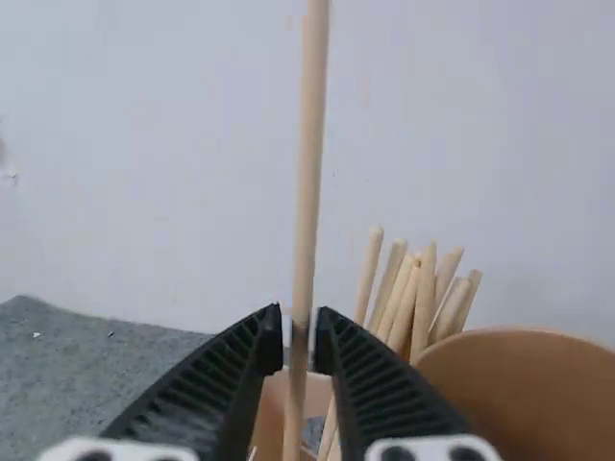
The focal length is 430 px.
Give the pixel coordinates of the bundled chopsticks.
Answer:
(424, 289)

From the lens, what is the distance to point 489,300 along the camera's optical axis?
1.218ft

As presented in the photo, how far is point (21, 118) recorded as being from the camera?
45.9 cm

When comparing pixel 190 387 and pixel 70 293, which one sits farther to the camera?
pixel 70 293

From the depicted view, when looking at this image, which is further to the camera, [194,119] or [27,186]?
[27,186]

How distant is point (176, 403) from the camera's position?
86 millimetres

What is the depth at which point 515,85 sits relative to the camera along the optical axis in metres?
0.284

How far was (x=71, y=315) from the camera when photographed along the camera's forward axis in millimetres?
564

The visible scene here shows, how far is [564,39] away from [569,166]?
82mm

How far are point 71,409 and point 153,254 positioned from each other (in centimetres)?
16.9

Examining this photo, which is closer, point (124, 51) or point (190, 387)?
point (190, 387)

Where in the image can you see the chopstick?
(310, 144)

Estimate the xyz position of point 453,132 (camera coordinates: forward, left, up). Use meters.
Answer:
(0.311, -0.098, 0.071)

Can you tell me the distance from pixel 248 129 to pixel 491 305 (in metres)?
0.257

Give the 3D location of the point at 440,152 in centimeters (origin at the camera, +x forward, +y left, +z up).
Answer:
(32.1, -9.1, 5.8)

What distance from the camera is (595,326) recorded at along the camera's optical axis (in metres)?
0.354

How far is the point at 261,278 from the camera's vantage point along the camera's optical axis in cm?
44.1

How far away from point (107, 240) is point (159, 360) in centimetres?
15.1

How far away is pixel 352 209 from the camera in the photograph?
0.369 m
